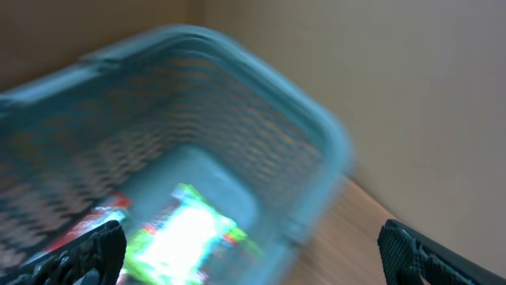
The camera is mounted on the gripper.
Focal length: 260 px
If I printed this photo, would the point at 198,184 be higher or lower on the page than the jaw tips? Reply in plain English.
In the photo, the point at 198,184 appears higher than the jaw tips.
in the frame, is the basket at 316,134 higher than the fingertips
Yes.
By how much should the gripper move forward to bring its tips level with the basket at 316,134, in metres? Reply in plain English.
In the gripper's forward direction, the gap from the tips to the basket at 316,134 measures 0.238 metres.
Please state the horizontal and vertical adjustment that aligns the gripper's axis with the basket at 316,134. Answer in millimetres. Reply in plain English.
To center the basket at 316,134 on the tool axis, the gripper moves 83 millimetres right and 67 millimetres down.
